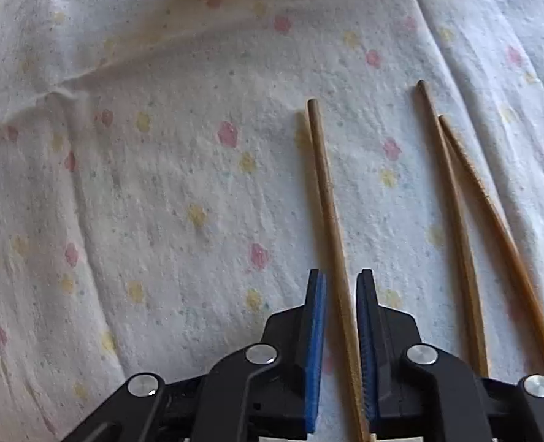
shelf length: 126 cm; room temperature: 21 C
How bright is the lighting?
Somewhat dim
Tell me how far into the scene the spot at x=97, y=157 sits, measured from the camera. A rough figure will do.
Estimated at 15 cm.
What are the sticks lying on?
A spotted white cloth
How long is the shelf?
126 cm
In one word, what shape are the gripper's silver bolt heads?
Round
